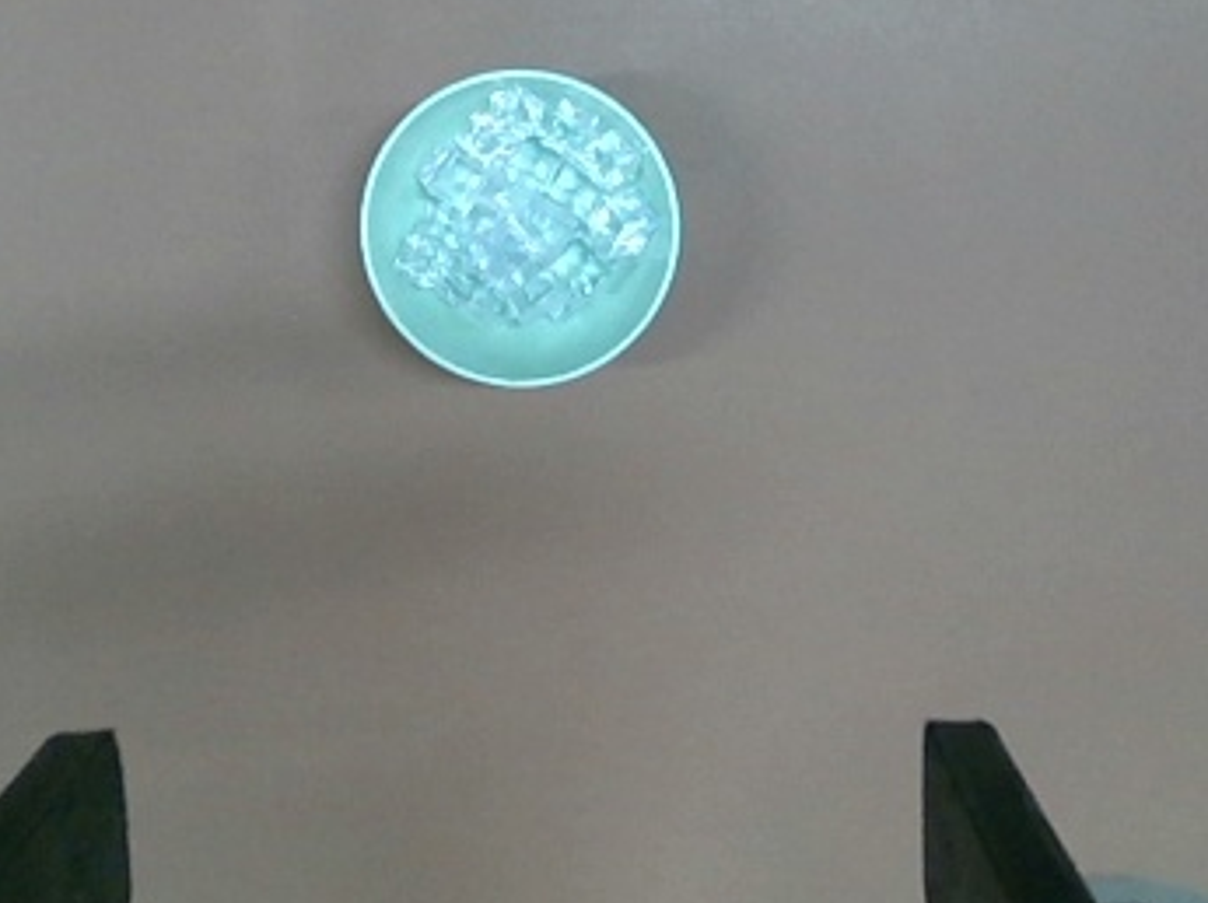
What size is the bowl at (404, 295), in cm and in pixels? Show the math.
Physical span ≈ 13.6 cm
Opposite edges: (362, 229), (681, 229)
Apparent span = 681 − 362 = 319 px
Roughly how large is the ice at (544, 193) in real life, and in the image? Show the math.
Physical span ≈ 10.3 cm
Opposite edges: (441, 297), (607, 131)
Apparent span = √((607 − 441)² + (297 − 131)²) = 235 px
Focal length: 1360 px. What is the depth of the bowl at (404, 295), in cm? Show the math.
Distance from the camera = focal length × physical span / apparent span = 1360 × 13.6 / 319 = 58.0 cm
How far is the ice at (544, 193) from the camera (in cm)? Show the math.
Distance from the camera = focal length × physical span / apparent span = 1360 × 10.3 / 235 = 59.6 cm
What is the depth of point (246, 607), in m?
0.640
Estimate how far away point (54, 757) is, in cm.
13.7
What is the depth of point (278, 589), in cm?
63.9
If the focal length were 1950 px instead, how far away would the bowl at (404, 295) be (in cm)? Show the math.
Distance from the camera = focal length × physical span / apparent span = 1950 × 13.6 / 319 = 83.1 cm
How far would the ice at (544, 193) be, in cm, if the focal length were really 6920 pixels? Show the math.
Distance from the camera = focal length × physical span / apparent span = 6920 × 10.3 / 235 = 303.3 cm
